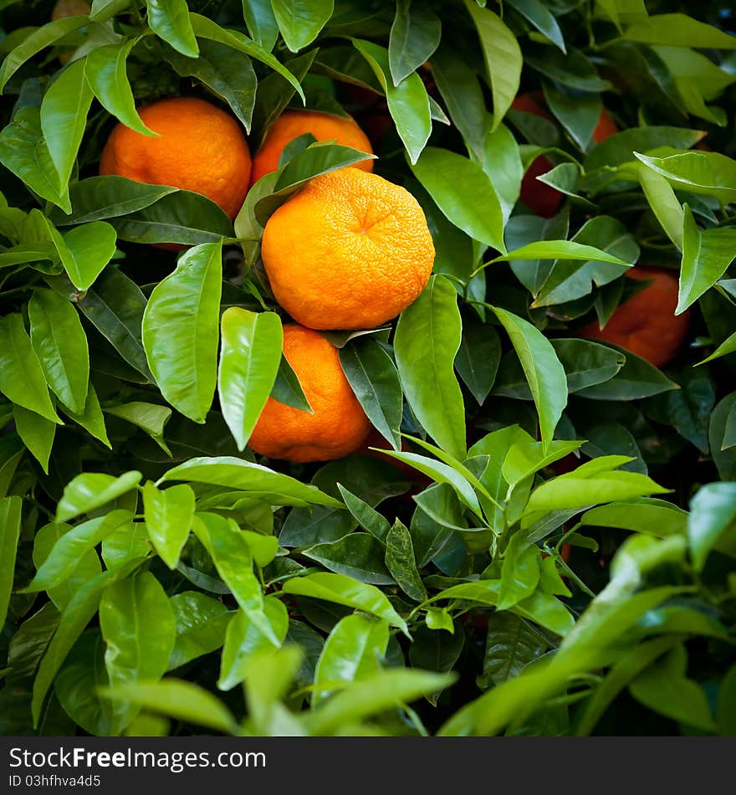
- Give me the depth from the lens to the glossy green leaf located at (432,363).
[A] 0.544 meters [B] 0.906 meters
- A
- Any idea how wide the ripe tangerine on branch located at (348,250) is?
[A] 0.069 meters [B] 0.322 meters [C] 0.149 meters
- A
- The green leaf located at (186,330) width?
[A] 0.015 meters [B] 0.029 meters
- B
